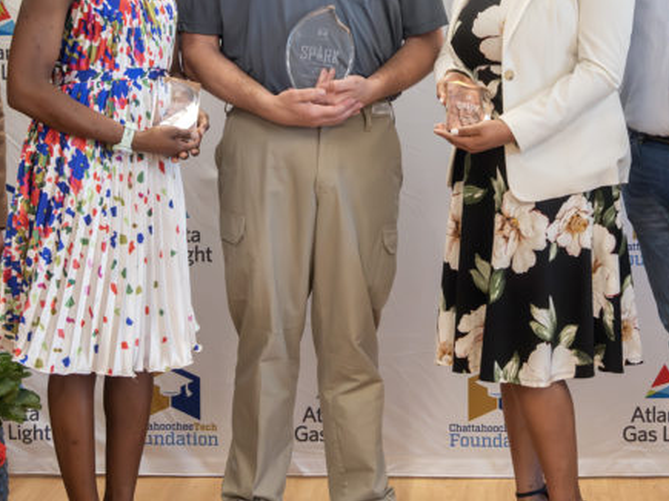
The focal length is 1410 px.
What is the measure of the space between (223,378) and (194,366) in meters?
0.10

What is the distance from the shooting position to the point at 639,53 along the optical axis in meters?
3.18

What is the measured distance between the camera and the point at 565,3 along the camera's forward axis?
9.82ft

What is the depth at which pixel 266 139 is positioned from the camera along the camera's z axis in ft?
11.0

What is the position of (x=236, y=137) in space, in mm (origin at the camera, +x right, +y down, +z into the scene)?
(-235, -271, 3387)

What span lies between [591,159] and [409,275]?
3.88 ft

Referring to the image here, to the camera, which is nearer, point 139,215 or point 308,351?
point 139,215

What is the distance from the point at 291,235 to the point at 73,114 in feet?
2.06

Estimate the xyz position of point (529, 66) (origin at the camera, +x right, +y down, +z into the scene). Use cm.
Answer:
(42, -40, 300)

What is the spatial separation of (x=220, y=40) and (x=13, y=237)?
687 mm

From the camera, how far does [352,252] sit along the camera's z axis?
3.40 metres

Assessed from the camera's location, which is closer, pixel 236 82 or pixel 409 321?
pixel 236 82

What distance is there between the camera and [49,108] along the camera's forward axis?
3.05 meters

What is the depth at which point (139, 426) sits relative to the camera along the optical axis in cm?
331

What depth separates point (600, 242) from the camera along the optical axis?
305 centimetres

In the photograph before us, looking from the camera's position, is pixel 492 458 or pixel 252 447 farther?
pixel 492 458

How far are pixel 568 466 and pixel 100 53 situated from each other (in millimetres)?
1381

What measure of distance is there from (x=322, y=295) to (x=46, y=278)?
683 mm

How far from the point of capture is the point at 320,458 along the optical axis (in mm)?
4163

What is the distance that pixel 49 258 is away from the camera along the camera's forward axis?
3.07 metres

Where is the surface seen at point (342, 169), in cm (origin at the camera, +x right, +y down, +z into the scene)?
(2, -19, 335)
